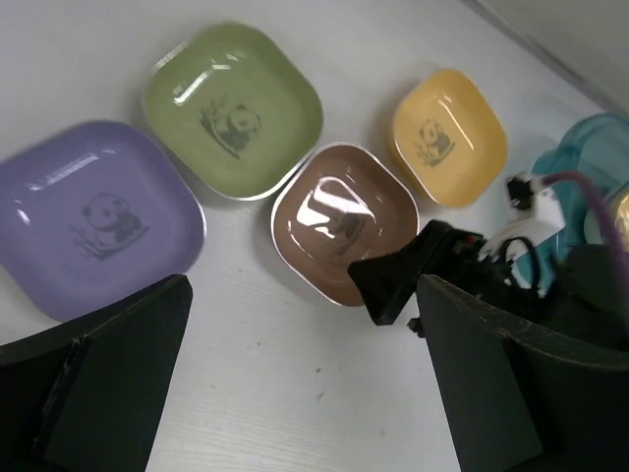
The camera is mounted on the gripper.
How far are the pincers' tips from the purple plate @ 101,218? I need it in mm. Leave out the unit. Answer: 254
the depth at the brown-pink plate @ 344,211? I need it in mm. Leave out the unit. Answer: 414
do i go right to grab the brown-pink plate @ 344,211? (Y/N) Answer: Y
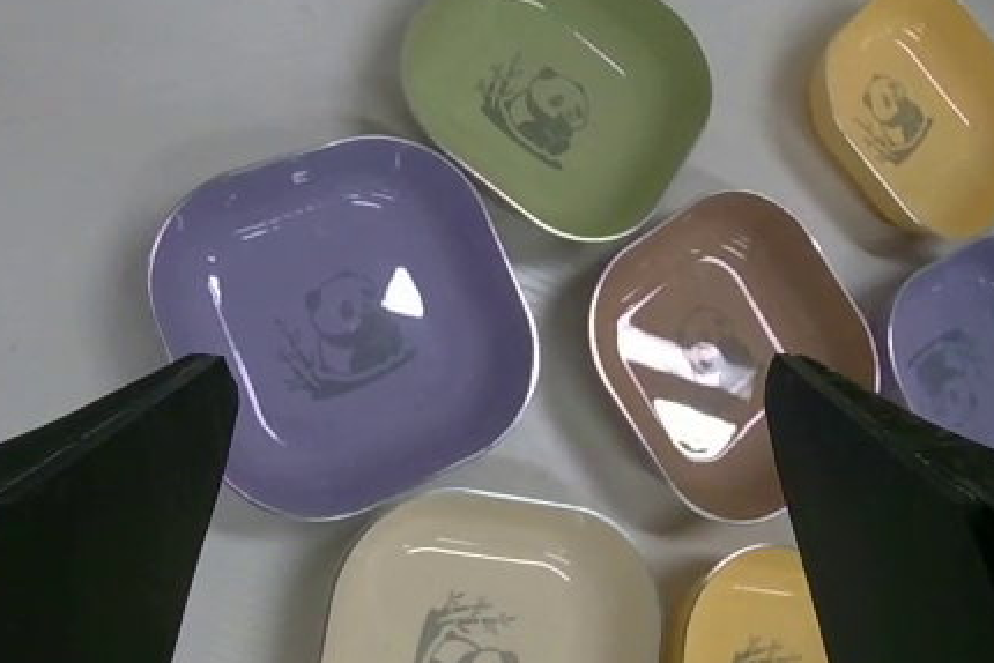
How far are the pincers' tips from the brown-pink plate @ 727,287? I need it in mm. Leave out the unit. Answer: 340
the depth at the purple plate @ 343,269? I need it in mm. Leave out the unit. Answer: 397
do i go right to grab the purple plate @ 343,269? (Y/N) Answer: N
